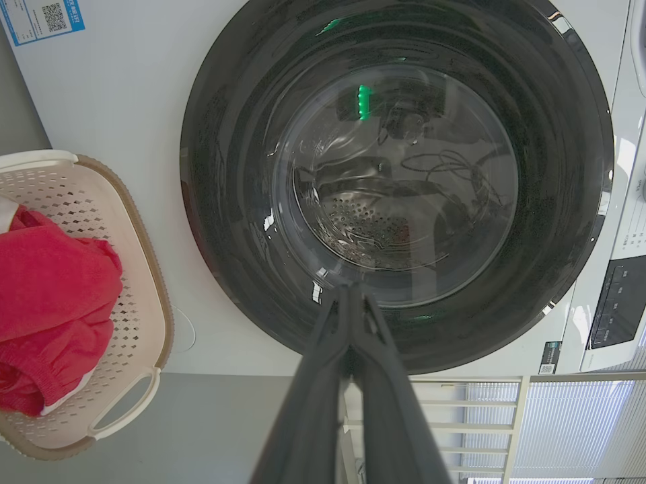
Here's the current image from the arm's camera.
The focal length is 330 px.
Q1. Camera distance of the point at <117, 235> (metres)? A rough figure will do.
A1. 0.41 m.

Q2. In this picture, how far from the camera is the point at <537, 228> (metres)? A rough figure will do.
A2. 0.33 m.

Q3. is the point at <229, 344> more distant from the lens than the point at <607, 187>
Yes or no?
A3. Yes.

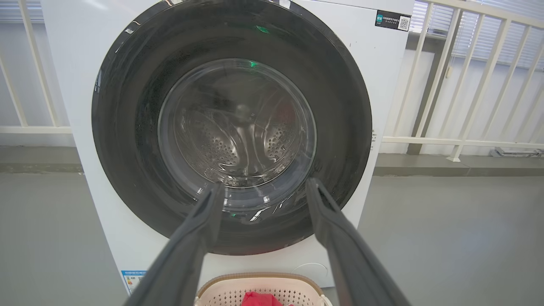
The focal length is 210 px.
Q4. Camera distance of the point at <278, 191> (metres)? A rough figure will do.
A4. 0.44 m.

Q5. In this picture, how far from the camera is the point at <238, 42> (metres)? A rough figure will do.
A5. 0.30 m.

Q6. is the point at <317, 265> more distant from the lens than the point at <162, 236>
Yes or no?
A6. Yes.

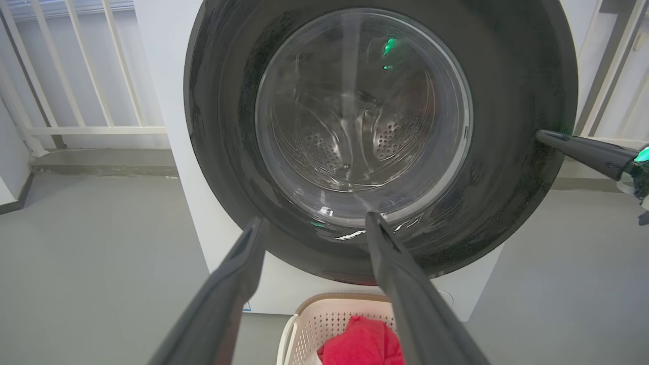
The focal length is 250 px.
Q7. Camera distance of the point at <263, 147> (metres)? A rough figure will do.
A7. 0.37 m.

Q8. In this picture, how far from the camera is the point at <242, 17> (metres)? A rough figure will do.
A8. 0.27 m.

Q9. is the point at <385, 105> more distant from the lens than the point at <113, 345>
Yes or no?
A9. No.

